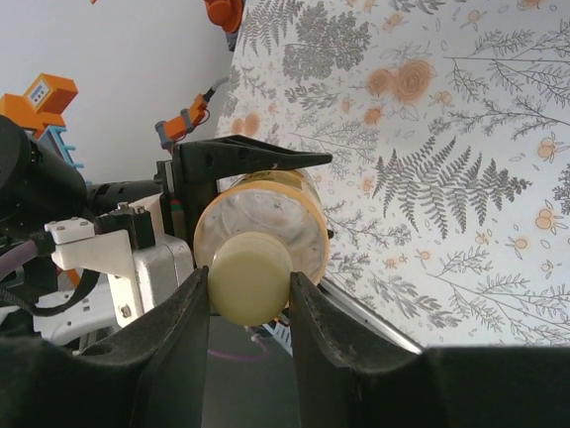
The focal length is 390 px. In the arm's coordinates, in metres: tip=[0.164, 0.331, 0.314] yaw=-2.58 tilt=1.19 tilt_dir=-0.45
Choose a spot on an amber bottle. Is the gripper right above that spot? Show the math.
Amber bottle: at (268, 211)
Where the gripper would land: (533, 258)
Error right in the image: about -0.013 m
Error up in the image: about 0.027 m
Image right, in the arm's axes = (cos(yaw), sin(yaw)) = (cos(-2.58), sin(-2.58)) = (-0.846, -0.533)
Image up, in the arm's axes = (-sin(yaw), cos(yaw)) = (0.533, -0.846)
Move = error right * image right + error up * image up = -0.013 * (-0.846, -0.533) + 0.027 * (0.533, -0.846) = (0.025, -0.016) m
Goal = tip + move = (0.164, 0.331) + (0.025, -0.016) = (0.189, 0.315) m
Distance to move = sqrt(0.025^2 + (-0.016)^2) = 0.030 m
Lined up (within 0.02 m)? 0.030 >= 0.02, so no
